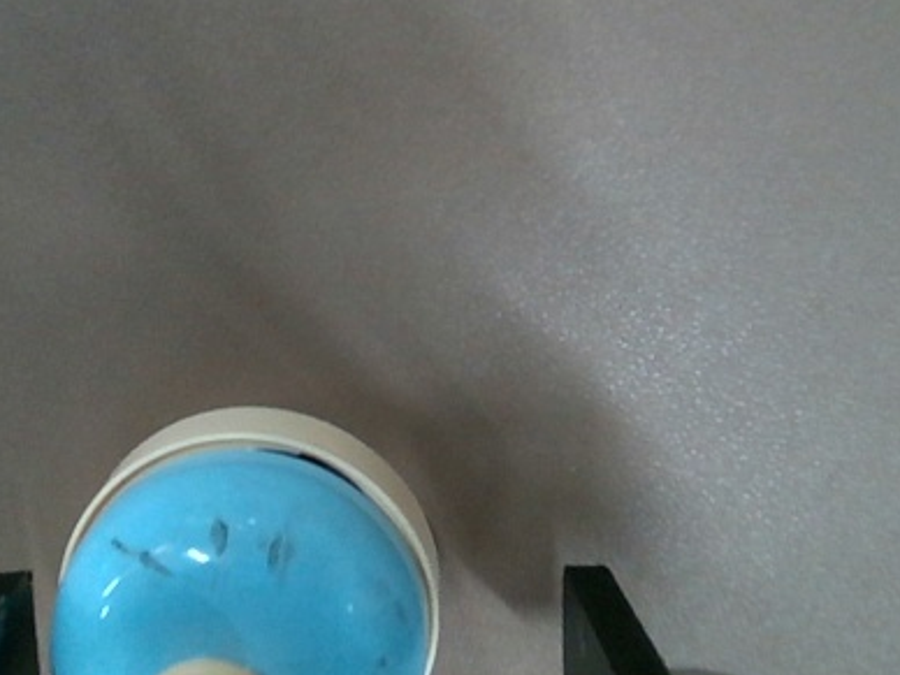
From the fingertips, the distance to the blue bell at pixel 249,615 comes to 0.043 m.
